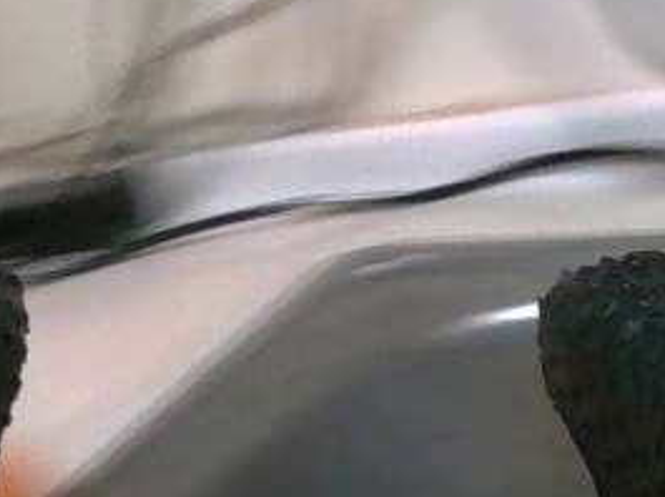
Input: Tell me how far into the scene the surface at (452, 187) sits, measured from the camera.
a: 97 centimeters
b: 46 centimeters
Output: b
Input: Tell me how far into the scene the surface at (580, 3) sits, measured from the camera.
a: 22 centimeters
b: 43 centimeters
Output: b
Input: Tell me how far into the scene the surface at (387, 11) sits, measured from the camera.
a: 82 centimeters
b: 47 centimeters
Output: b
